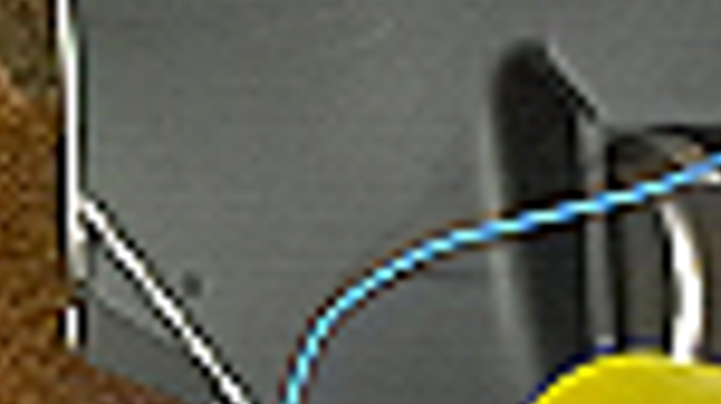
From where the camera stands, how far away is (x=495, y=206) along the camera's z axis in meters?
0.41

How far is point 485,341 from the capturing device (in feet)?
1.28

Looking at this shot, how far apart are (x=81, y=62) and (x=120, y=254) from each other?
0.09 metres

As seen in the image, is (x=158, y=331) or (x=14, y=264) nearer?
(x=158, y=331)

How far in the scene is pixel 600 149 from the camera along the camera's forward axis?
392mm

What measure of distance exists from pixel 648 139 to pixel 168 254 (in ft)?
0.71

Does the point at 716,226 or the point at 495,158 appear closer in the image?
the point at 716,226

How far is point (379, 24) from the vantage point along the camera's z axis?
0.42m

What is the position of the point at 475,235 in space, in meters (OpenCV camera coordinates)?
(0.052, 0.015, 0.388)

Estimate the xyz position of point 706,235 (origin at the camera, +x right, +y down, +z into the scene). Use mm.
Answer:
(132, 13, 330)

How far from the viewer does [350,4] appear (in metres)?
0.42

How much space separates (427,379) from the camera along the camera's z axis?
386 mm

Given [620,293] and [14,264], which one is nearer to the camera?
[620,293]

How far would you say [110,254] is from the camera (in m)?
0.38

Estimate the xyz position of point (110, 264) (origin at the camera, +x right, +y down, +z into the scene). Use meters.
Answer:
(-0.108, 0.027, 0.381)

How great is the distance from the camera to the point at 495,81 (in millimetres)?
414

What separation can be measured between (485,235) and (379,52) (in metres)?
0.10

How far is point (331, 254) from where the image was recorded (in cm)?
39.4

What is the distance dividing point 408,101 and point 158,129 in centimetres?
11.5

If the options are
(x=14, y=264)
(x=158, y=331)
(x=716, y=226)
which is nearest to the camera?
(x=716, y=226)

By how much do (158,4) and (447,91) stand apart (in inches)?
5.46

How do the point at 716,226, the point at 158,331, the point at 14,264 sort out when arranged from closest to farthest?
1. the point at 716,226
2. the point at 158,331
3. the point at 14,264

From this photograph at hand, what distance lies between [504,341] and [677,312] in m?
0.08
